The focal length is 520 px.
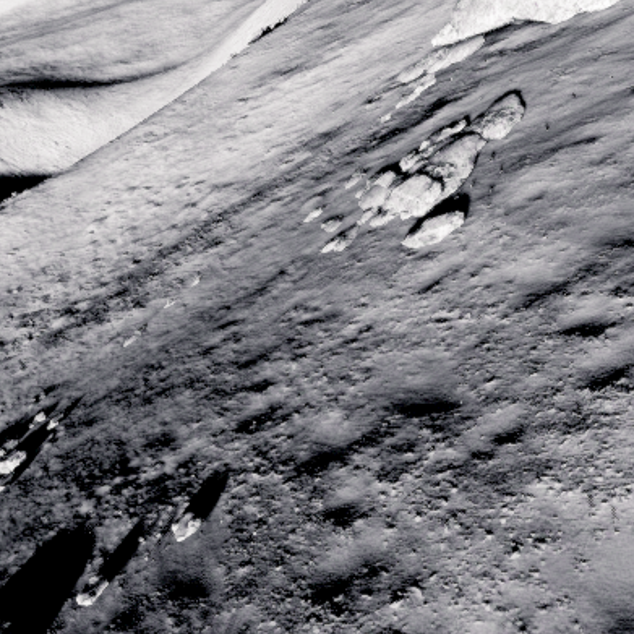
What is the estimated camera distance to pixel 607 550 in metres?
4.46

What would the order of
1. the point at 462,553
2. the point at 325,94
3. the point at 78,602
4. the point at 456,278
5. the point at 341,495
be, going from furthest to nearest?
the point at 325,94
the point at 456,278
the point at 78,602
the point at 341,495
the point at 462,553

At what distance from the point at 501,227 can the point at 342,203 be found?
726cm

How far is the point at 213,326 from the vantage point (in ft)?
47.3

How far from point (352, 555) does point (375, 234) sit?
338 inches

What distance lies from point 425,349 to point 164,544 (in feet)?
16.8

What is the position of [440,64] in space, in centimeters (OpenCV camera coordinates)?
(496, -978, 2142)

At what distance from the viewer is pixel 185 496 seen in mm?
8639

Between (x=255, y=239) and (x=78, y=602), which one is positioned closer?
(x=78, y=602)

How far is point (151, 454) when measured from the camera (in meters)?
10.4

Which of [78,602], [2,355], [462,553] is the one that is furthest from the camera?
[2,355]

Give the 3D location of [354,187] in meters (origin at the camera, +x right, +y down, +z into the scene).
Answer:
(1.26, -3.99, 16.96)

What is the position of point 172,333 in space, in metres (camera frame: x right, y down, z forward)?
(-4.22, 0.58, 15.96)

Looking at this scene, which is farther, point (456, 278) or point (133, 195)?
point (133, 195)

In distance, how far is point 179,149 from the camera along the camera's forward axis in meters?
37.7

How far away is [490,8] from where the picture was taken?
1876cm

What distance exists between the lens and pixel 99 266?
29.4 m

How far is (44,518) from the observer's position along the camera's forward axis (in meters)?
10.7

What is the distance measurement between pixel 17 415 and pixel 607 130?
1869 centimetres

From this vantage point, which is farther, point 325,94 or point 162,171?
point 162,171

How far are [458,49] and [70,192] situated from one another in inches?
1242

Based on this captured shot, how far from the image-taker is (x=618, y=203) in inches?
342

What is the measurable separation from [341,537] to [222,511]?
2.40 m
